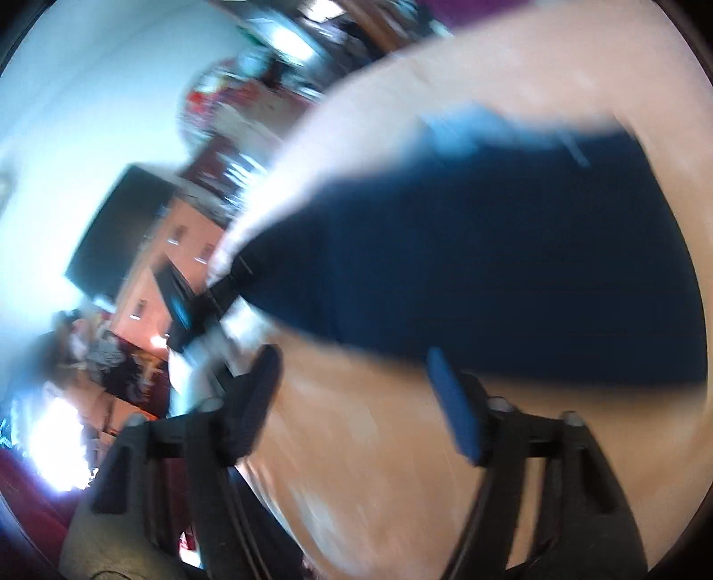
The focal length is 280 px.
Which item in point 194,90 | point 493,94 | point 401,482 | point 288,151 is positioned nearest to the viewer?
point 401,482

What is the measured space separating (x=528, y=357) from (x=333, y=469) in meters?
0.175

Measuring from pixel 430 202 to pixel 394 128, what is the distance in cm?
27.1

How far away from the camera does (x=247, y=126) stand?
4.575 ft

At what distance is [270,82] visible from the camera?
4.830ft

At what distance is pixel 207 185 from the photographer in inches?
60.98

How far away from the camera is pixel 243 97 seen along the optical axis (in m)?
1.359

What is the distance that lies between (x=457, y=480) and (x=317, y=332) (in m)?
0.205

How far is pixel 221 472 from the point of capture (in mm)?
52

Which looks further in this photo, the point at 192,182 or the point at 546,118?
the point at 192,182

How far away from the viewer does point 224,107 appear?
1.295 m

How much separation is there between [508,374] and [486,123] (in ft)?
1.078

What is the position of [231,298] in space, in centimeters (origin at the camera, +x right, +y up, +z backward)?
(-15.5, -1.0, -32.4)

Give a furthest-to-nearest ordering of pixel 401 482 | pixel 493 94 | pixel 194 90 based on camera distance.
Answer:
pixel 194 90 > pixel 493 94 > pixel 401 482

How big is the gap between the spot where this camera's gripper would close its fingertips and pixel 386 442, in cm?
9.7

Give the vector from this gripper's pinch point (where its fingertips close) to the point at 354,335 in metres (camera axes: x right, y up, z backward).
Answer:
(-0.001, -0.006, -0.130)

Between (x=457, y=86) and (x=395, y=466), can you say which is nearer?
(x=395, y=466)

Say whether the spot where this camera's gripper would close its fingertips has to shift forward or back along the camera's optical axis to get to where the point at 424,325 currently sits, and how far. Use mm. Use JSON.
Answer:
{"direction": "forward", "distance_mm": 90}

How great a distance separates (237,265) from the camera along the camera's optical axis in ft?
1.152

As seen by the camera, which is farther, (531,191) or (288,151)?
(288,151)

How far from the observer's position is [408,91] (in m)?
0.534

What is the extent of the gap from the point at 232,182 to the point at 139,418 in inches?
75.03

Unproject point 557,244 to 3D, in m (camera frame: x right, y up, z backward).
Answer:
(0.159, 0.036, -0.172)

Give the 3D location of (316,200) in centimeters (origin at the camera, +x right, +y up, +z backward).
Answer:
(-7.0, 16.4, -47.8)

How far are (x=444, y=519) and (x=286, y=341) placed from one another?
0.258 meters

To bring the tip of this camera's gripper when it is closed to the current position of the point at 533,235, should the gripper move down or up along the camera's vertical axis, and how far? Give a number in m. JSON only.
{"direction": "up", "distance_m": 0.082}

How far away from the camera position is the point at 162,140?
4.294 ft
